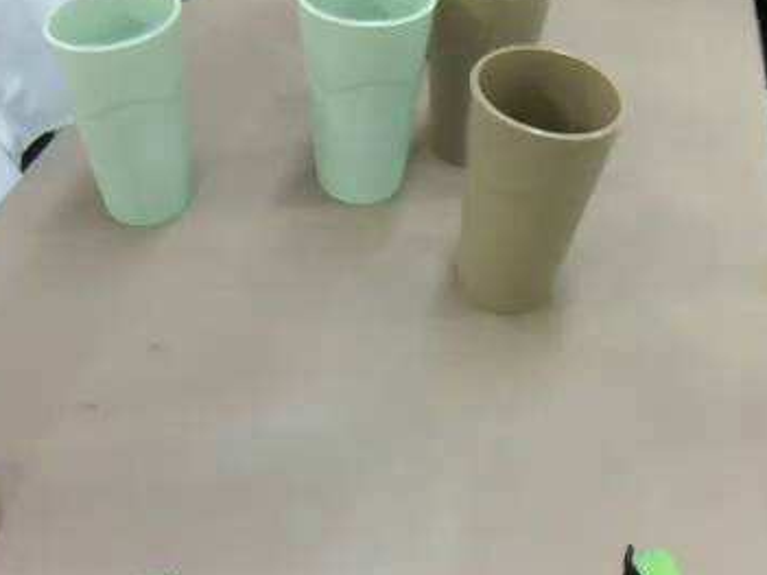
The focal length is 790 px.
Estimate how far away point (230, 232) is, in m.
0.565
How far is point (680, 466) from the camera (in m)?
0.453
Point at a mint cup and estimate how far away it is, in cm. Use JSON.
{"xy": [361, 77], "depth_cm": 48.0}
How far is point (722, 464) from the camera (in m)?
0.453
